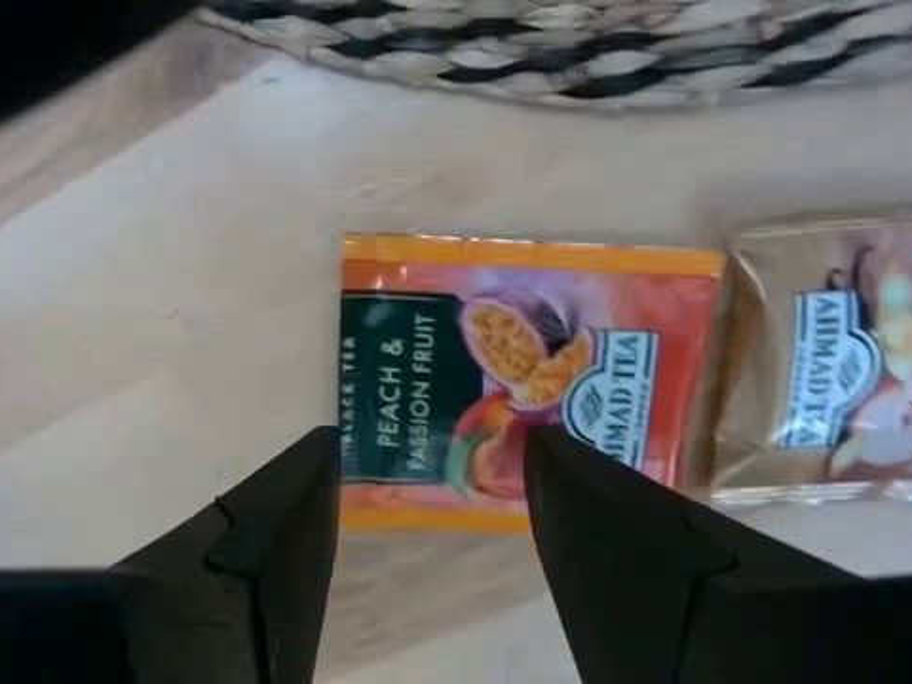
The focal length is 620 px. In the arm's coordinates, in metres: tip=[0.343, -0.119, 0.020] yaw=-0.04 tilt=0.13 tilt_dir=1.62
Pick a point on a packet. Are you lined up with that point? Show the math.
Packet: at (513, 333)
Going straight down, the gripper lands at: (428, 410)
Gap right in the image ≈ 0.017 m
Gap up in the image ≈ 0.018 m
Image right, in the arm's axes = (cos(yaw), sin(yaw)) = (cos(-0.04), sin(-0.04)) = (0.999, -0.040)
Image up, in the arm's axes = (-sin(yaw), cos(yaw)) = (0.040, 0.999)
Move = gap right × image right + gap up × image up = 0.017 × (0.999, -0.040) + 0.018 × (0.040, 0.999) = (0.018, 0.017) m
Target = tip + move = (0.343, -0.119) + (0.018, 0.017) = (0.361, -0.102) m
Length of the move = √(0.018² + 0.017²) = 0.025 m
Lined up (within 0.02 m)? 0.025 ≥ 0.02, so no
